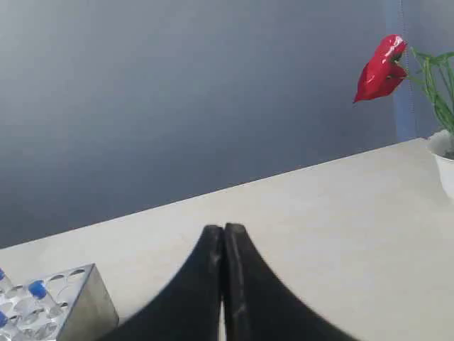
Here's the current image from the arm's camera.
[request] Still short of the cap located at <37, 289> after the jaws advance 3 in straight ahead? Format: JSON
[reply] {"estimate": true}
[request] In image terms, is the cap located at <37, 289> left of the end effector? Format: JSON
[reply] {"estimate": true}
